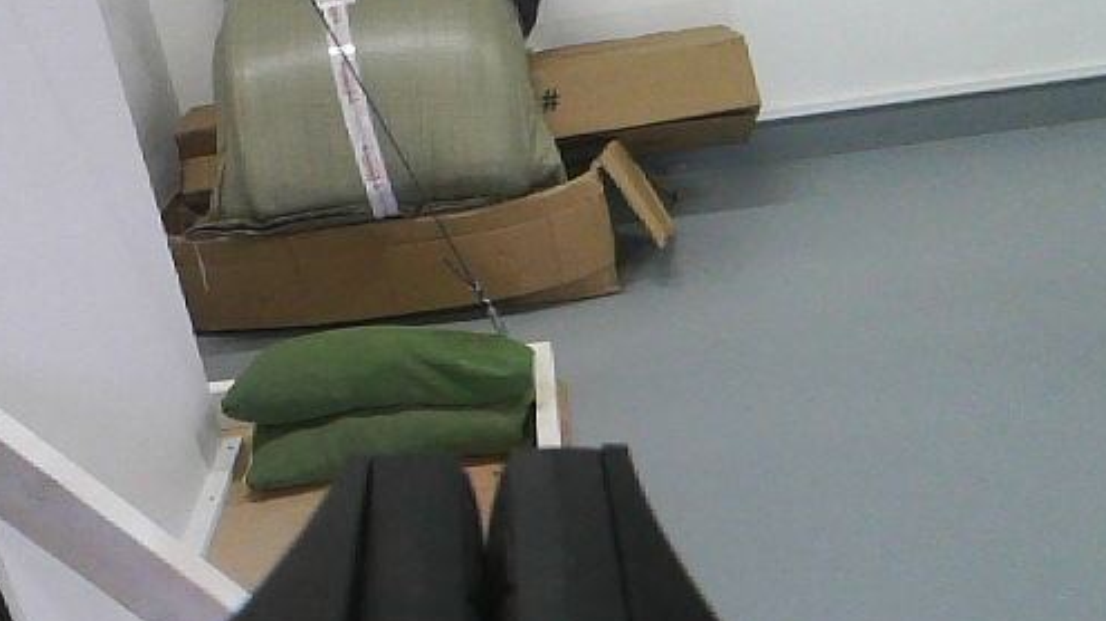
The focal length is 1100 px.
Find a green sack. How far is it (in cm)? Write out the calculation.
Position in the image: (376, 367)
Edges: (233, 385), (533, 355)
Apparent span = √((533 - 233)² + (385 - 355)²) = 301 px
True span ≈ 45.1 cm
Depth = focal length · true span / apparent span = 1100 · 45.1 / 301 = 164.8 cm
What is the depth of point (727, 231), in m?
2.292
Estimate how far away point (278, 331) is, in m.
2.184
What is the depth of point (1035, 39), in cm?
247.1
